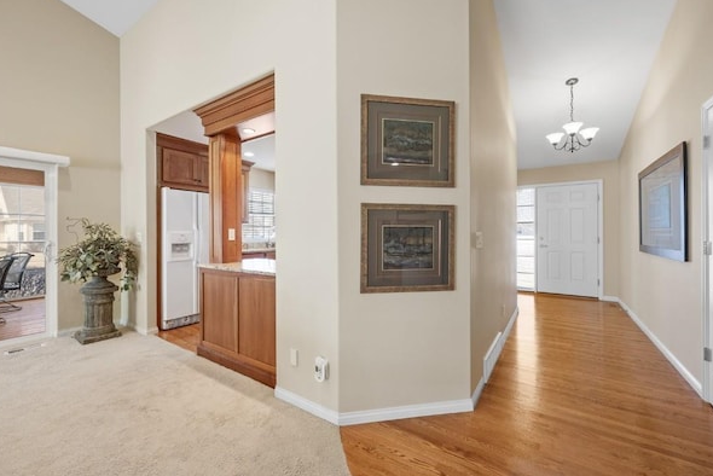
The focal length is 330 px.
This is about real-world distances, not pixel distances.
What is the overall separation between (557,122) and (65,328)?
7.06 m

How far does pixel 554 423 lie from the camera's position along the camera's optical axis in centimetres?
212

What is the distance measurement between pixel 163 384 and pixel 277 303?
1173mm

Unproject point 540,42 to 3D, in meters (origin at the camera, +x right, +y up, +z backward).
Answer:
(1.92, 2.03, -3.45)

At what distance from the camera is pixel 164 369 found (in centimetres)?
292

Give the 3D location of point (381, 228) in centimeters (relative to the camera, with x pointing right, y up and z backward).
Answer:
(16, 6, -212)

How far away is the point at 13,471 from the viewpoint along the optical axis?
1656mm

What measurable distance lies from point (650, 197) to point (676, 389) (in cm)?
203

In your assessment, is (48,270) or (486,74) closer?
(486,74)

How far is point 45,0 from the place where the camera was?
3.65 m

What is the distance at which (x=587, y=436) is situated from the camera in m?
1.98

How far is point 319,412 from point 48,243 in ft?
12.5

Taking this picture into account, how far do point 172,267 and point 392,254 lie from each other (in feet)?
10.2

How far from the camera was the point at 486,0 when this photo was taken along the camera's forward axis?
2712mm

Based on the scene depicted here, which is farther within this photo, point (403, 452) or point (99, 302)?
point (99, 302)

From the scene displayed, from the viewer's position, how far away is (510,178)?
163 inches

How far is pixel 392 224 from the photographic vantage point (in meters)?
2.12

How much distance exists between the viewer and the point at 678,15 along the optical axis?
2.94 meters

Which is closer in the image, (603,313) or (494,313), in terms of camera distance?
(494,313)

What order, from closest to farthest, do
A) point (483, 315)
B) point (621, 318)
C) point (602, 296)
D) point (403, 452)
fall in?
point (403, 452) → point (483, 315) → point (621, 318) → point (602, 296)

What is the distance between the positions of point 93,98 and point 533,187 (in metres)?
7.13

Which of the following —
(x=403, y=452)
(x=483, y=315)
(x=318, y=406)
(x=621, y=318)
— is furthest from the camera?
(x=621, y=318)

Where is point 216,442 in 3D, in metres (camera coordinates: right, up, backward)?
(-0.80, -1.17, -1.90)
